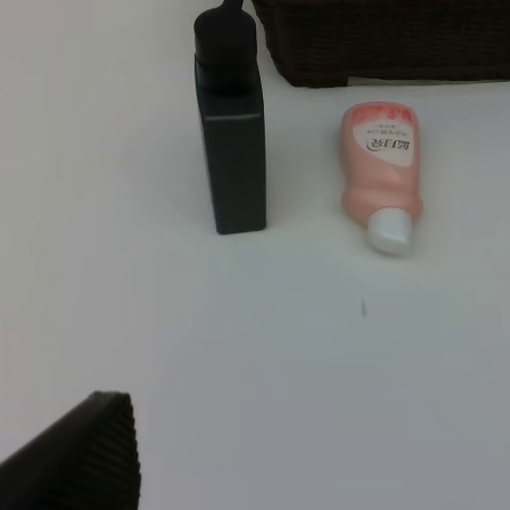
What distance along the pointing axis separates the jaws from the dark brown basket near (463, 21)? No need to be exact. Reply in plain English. 40 cm in the pointing direction.
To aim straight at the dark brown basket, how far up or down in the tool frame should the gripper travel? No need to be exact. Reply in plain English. That's 3 cm up, gripper frame.
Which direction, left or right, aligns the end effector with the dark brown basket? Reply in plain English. Pretty sure it's right.
